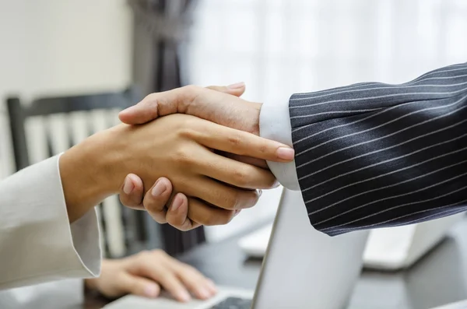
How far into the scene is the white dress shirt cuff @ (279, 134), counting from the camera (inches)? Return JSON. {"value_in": 31.1}
